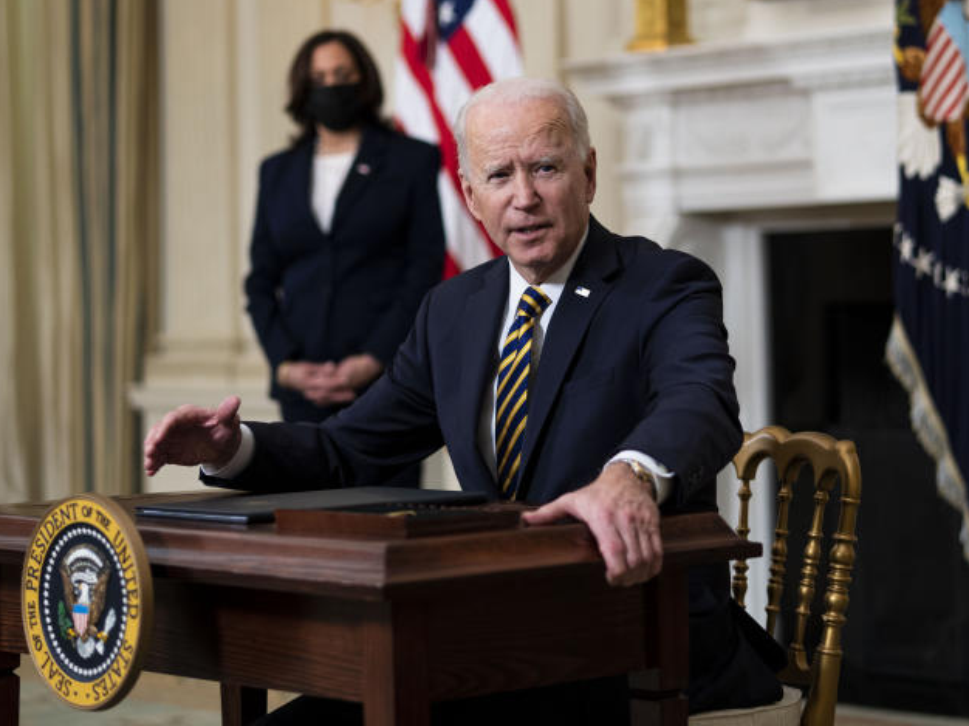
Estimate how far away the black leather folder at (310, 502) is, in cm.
205.9
